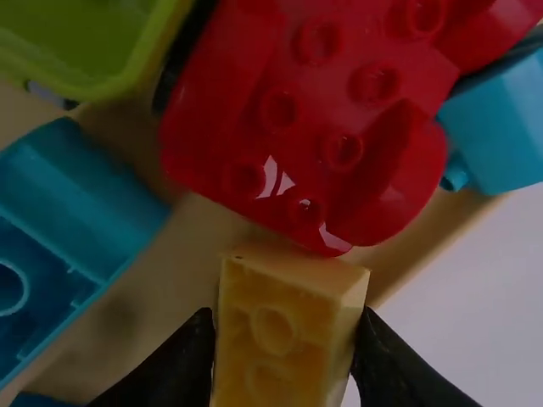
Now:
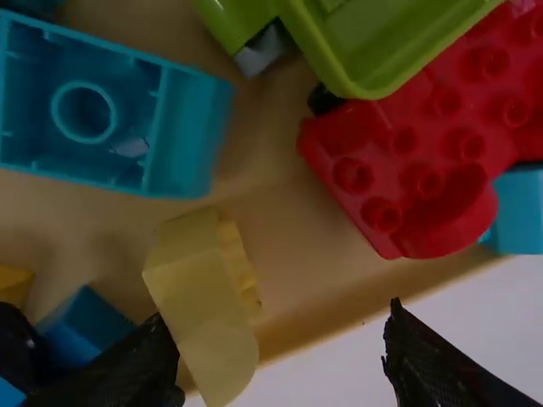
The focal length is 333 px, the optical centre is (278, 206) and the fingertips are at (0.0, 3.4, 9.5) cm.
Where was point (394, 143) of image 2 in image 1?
[271, 120]
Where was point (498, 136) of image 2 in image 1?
[417, 53]
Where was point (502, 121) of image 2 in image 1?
[413, 34]
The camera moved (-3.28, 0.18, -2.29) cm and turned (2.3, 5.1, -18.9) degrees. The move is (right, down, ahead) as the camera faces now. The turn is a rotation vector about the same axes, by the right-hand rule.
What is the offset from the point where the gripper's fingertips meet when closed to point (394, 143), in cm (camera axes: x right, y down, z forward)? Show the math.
Match in image 1: (271, 120)
Lens distortion: small
Corrected for the turn = (271, 120) rotated by (-2.3, -5.1, 18.9) degrees = (268, 131)
Parallax in x = 268 − 394 = -126 px
Pixels from centre = 268 − 278 = -10 px
Depth = (focal length × move right − pixels from centre × move ahead) ÷ parallax = (333 × (-3.28) − (-10) × (-2.29)) ÷ (-126) = (-1092.24 − 22.9) ÷ (-126) = -1115.14 ÷ (-126) = 8.9 cm
Right of the camera = (x − centre x) × depth ÷ focal length = (394 − 278) × 8.9 ÷ 333 = 3.1 cm
Down from the camera = (y − centre y) × depth ÷ focal length = (143 − 206) × 8.9 ÷ 333 = -1.7 cm
From the fingertips = (right, down, depth) − fingertips = (3.1, -1.7, 8.9) − (0.0, 3.4, 9.5) = (3.1, -5.1, -0.6) cm
Would closing now pinch that exact spot? no
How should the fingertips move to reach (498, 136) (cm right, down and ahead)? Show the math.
Match in image 1: (417, 53)
Lens distortion: small
Corrected for the turn = (417, 53) rotated by (-2.3, -5.1, 18.9) degrees = (419, 119)
Parallax in x = 419 − 498 = -79 px
Pixels from centre = 419 − 278 = 141 px
Depth = (focal length × move right − pixels from centre × move ahead) ÷ parallax = (333 × (-3.28) − 141 × (-2.29)) ÷ (-79) = (-1092.24 − (-322.89)) ÷ (-79) = -769.35 ÷ (-79) = 9.7 cm
Right of the camera = (x − centre x) × depth ÷ focal length = (498 − 278) × 9.7 ÷ 333 = 6.4 cm
Down from the camera = (y − centre y) × depth ÷ focal length = (136 − 206) × 9.7 ÷ 333 = -2.0 cm
From the fingertips = (right, down, depth) − fingertips = (6.4, -2.0, 9.7) − (0.0, 3.4, 9.5) = (6.4, -5.4, 0.2) cm
Would closing now pinch that exact spot? no
